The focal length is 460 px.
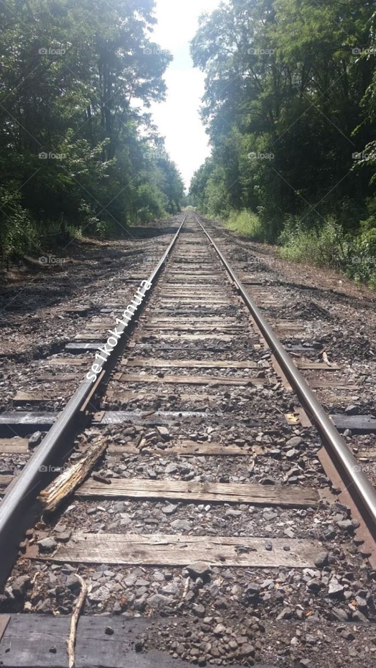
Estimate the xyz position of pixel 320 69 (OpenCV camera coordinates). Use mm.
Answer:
(5045, -10040, 17609)

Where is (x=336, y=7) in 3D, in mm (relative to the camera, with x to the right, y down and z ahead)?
(4440, -9812, 13914)

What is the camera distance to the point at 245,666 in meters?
1.61

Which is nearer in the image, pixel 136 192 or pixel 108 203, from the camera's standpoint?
pixel 108 203

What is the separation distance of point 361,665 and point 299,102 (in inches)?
796

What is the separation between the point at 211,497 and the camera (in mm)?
2531

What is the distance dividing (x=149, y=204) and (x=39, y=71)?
3059 centimetres

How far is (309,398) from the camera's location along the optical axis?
3.52 metres

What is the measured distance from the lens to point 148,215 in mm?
38781

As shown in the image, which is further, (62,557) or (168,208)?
(168,208)

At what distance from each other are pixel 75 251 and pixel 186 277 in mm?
6572

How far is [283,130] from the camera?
18922 millimetres

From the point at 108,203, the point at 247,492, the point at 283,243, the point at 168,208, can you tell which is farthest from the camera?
the point at 168,208

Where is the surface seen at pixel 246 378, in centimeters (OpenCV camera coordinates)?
(54, 41, 430)

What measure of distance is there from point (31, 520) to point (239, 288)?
6333mm

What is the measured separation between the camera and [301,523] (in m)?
2.36

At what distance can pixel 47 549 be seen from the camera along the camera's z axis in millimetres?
2117

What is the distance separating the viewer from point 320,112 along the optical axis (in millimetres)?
17453

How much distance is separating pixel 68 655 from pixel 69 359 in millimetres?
3358

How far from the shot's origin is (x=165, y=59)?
3181 cm

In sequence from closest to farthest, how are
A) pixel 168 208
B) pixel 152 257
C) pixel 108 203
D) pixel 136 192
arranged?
pixel 152 257, pixel 108 203, pixel 136 192, pixel 168 208

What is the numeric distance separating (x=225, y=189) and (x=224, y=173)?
1320 millimetres
